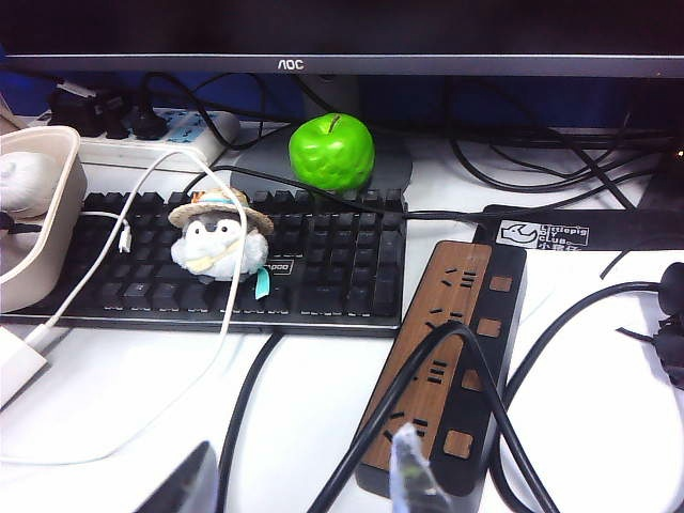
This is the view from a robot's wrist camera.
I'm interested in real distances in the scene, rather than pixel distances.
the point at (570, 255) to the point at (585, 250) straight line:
1.8 centimeters.
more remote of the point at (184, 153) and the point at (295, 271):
The point at (184, 153).
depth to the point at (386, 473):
26.4 centimeters.
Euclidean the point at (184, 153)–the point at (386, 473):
40.2 centimeters.
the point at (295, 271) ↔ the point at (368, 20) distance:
20.6 centimeters.
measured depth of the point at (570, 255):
40.5 centimeters.
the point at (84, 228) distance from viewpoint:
43.6 centimeters.
